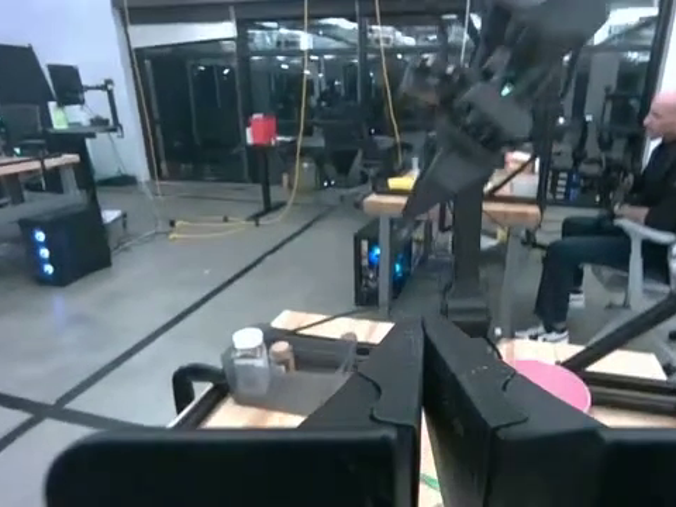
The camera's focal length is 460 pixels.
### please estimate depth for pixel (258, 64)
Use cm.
536.3 cm

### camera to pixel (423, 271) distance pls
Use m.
3.063 m

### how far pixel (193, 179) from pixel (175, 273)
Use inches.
101.6 in

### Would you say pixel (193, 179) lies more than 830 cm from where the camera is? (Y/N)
N

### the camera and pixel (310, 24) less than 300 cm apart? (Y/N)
N

